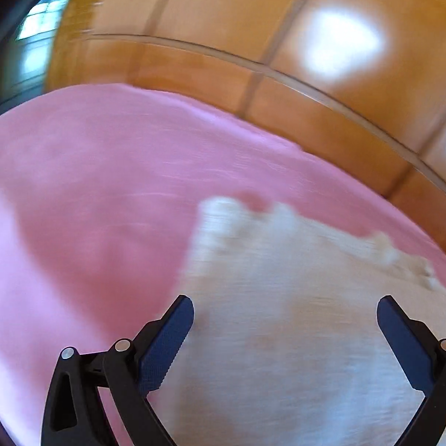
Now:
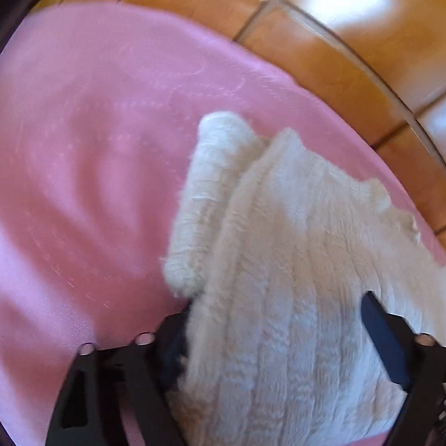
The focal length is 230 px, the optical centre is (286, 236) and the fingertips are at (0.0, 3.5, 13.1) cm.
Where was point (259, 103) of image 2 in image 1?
[261, 179]
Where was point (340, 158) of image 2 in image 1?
[343, 218]
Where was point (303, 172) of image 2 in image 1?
[295, 244]
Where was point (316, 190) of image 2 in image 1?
[308, 258]
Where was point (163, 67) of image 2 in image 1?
[172, 156]
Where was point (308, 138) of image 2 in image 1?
[307, 206]
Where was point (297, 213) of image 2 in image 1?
[284, 283]
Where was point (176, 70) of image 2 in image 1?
[184, 157]
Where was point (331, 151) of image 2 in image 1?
[332, 213]
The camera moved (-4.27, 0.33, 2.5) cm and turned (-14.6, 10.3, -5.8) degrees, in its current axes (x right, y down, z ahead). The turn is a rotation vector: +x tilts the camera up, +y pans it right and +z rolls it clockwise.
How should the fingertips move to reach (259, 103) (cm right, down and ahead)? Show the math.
Match in image 1: (261, 179)
Lens distortion: too large to triangulate
Estimated depth ≈ 25.3 cm
Right of the camera ≈ -3.3 cm
Down from the camera ≈ -16.8 cm
From the fingertips = (right, down, depth) − fingertips = (-3.3, -16.8, 25.3) − (0.0, 3.5, 13.1) = (-3.3, -20.3, 12.2) cm
Between the fingers? no
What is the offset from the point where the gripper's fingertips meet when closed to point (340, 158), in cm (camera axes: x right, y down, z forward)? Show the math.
Match in image 1: (343, 218)
Lens distortion: small
Without the rotation = (343, 218) rotated by (14.6, -10.3, 5.8) degrees = (307, 162)
Shift in x = 307 − 340 = -33 px
Pixels from centre = 307 − 286 = 21 px
Depth = (focal length × move right − pixels from centre × move ahead) / shift = (230 × (-4.27) − 21 × 2.5) / (-33) = (-982.1 − 52.5) / (-33) = -1034.6 / (-33) = 31.4 cm
Right of the camera ≈ 7.8 cm
Down from the camera ≈ -11.4 cm
From the fingertips = (right, down, depth) − fingertips = (7.8, -11.4, 31.4) − (0.0, 3.5, 13.1) = (7.8, -14.9, 18.3) cm
Between the fingers? no
